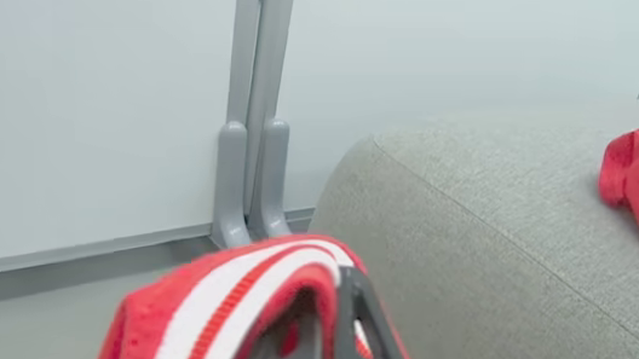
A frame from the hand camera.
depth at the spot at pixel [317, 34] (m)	0.827
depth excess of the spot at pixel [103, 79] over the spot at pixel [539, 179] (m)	0.167
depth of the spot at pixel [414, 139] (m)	0.594
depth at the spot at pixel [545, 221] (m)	0.475
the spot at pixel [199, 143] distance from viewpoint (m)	0.801
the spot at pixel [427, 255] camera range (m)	0.507
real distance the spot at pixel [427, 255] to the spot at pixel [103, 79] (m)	0.427
